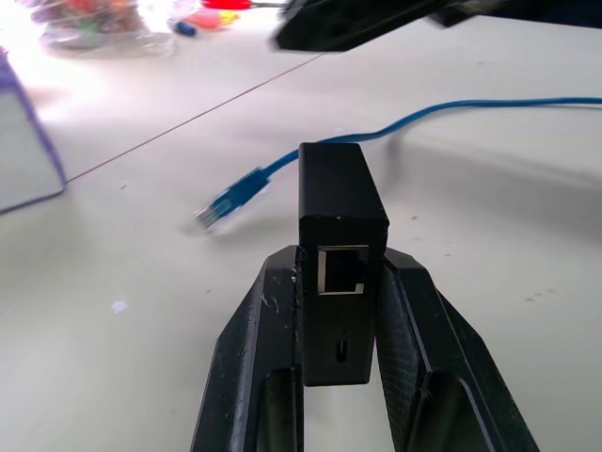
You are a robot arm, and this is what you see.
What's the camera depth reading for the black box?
Roughly 82 mm.
